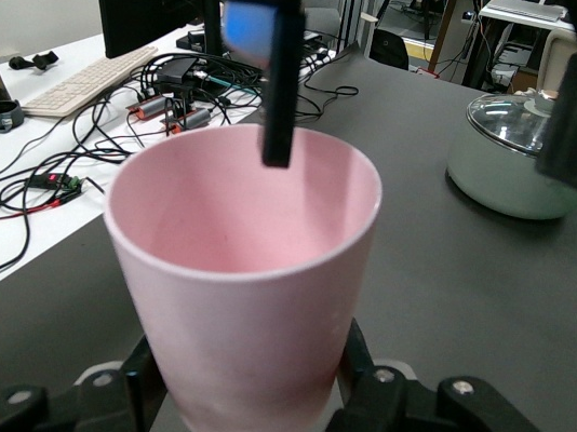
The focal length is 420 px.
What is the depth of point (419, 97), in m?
1.12
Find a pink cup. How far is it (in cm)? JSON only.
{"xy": [241, 252], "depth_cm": 16.1}
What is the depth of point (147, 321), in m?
0.10
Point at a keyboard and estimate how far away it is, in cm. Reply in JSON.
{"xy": [74, 94], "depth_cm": 96.7}
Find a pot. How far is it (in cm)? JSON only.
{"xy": [498, 143], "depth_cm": 68.0}
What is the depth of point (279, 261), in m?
0.16
